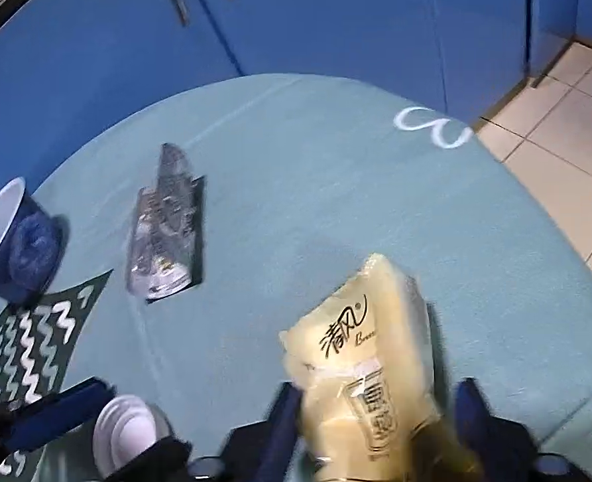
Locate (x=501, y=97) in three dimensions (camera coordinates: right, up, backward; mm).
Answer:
(516, 391, -923)

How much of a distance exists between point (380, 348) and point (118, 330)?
0.145m

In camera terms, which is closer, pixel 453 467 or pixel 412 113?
pixel 453 467

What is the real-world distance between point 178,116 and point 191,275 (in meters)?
0.154

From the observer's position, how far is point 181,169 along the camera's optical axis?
20.6 centimetres

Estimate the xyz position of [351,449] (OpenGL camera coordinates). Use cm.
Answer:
(1.3, -5.3, -9.3)

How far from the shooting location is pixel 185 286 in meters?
0.188

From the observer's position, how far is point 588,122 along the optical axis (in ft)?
2.738

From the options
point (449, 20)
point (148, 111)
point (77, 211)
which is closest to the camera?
point (77, 211)

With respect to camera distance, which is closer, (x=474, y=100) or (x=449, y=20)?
(x=449, y=20)

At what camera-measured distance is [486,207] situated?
15.2 cm

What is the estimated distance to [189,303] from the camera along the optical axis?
18.3cm

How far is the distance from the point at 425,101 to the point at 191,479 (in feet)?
2.610

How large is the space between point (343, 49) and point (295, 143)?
1.384 feet

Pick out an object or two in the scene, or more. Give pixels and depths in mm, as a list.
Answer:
- yellow tissue packet (366, 366): 108 mm

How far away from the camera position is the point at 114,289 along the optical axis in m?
0.212

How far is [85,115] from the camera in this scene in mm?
397

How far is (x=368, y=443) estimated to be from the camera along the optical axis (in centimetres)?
9.2
